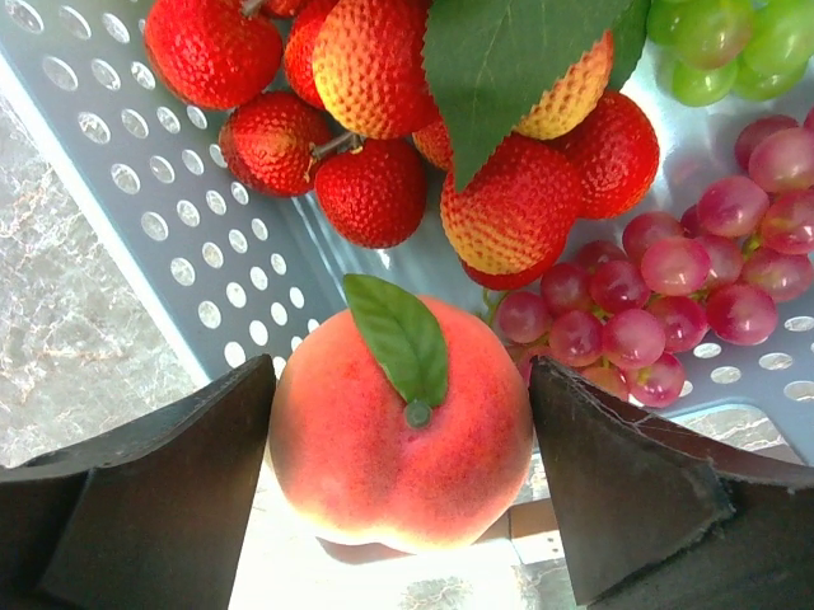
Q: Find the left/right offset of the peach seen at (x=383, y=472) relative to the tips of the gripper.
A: Left by 4 millimeters.
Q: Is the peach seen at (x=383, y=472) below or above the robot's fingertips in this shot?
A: Below.
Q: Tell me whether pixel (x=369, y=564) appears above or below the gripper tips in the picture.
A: Below.
